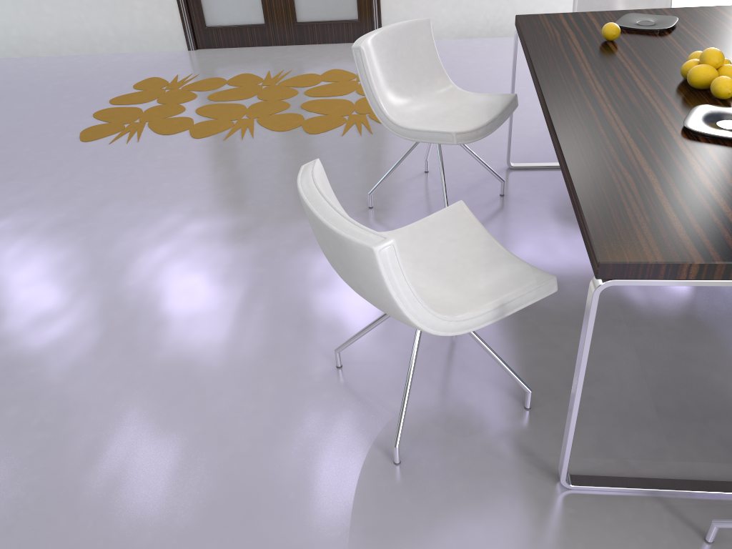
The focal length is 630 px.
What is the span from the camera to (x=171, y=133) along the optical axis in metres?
4.15

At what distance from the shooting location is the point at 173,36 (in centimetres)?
566

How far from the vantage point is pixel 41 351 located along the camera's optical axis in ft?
8.04

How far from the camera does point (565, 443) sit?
1.71 m

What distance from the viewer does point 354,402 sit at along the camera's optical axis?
212 cm

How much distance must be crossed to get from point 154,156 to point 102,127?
0.73 meters

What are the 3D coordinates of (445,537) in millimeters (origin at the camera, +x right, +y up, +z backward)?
(214, -707, -1701)

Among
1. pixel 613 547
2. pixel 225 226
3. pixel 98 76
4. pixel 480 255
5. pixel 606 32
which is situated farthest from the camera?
pixel 98 76

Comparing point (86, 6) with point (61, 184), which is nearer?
point (61, 184)

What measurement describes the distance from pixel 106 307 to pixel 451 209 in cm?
152

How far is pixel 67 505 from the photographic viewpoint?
6.14ft

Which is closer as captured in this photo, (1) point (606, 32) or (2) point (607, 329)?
(2) point (607, 329)

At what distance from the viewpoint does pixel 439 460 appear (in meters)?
1.91

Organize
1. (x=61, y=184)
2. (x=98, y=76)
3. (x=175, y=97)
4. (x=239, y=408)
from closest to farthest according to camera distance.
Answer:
(x=239, y=408) → (x=61, y=184) → (x=175, y=97) → (x=98, y=76)

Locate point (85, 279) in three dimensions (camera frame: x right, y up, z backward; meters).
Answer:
(-1.25, -0.02, -2.83)

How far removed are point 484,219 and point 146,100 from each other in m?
2.95

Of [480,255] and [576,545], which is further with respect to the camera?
[480,255]

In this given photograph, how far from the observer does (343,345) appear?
85.9 inches

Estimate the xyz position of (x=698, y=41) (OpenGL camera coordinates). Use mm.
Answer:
(1302, 915, -2485)

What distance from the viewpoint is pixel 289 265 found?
2807mm

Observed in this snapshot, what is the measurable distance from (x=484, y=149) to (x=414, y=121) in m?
0.93

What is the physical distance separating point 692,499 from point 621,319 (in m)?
0.77

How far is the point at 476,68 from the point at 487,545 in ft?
12.7
